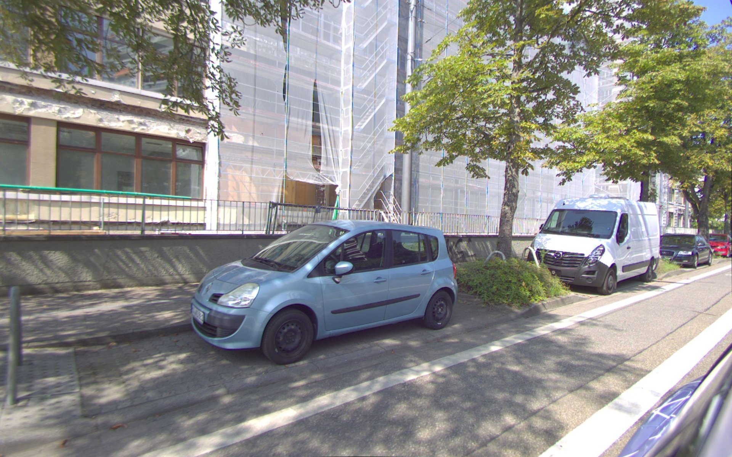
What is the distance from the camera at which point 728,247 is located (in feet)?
74.8

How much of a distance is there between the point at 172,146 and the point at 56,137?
15.2ft

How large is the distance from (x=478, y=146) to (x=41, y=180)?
15041 mm

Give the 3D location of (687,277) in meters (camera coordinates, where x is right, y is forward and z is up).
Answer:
(10.75, 12.48, -1.69)

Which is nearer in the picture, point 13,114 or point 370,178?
point 13,114

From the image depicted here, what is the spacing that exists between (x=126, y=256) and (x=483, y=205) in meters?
24.2

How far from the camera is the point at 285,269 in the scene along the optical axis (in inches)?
174

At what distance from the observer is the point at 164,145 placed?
55.1 feet

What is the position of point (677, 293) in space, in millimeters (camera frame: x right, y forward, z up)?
(7694, 9212, -1625)

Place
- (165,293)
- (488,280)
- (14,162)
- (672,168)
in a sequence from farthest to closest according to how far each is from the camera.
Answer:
1. (14,162)
2. (672,168)
3. (488,280)
4. (165,293)

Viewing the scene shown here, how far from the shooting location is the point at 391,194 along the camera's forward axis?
68.5 feet

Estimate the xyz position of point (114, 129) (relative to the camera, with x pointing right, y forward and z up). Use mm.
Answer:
(-9629, 14785, 3563)

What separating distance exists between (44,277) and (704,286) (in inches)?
594

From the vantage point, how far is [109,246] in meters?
7.02

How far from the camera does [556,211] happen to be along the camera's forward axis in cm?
1099

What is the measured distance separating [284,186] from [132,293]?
36.2 feet

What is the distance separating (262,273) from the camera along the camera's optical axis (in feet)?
14.4

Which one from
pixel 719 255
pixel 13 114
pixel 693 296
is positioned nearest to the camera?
pixel 693 296

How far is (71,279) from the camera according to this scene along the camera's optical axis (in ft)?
21.9

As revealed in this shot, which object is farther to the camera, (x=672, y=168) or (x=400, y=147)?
(x=672, y=168)

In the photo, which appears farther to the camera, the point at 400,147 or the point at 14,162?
the point at 14,162

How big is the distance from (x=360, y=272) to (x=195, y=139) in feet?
46.9

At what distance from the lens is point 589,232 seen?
9.76 meters
